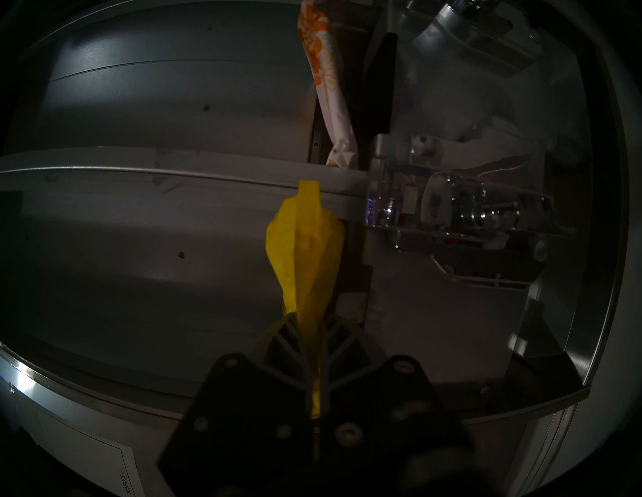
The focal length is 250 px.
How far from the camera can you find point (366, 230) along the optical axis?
0.375 ft

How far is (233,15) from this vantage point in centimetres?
17.3

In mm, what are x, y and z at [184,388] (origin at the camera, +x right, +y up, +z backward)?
(-71, -72, -115)

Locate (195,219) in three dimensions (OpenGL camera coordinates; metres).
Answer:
(-0.100, 0.024, -0.190)

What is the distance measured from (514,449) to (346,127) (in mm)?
252

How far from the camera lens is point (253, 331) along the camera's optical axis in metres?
0.20

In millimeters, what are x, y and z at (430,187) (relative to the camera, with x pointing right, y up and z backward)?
(47, 26, -100)

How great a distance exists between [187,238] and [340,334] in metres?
0.15

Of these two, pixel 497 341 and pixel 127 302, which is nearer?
pixel 497 341

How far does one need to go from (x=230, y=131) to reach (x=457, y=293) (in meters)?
0.20

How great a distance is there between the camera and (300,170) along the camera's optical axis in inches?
4.53

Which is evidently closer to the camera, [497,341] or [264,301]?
[497,341]

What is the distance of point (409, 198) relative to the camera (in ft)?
0.33

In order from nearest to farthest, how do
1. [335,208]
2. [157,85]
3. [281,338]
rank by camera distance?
[281,338], [335,208], [157,85]

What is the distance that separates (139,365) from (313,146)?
0.810 ft

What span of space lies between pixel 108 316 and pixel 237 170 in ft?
0.64

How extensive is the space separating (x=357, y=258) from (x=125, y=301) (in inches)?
8.05

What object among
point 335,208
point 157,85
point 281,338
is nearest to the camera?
point 281,338

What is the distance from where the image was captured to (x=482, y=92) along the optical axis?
108mm

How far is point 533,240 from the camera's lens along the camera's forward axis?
104 millimetres

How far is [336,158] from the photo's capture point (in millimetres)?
109

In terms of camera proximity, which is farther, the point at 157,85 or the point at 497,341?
the point at 157,85

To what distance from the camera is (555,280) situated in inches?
5.38
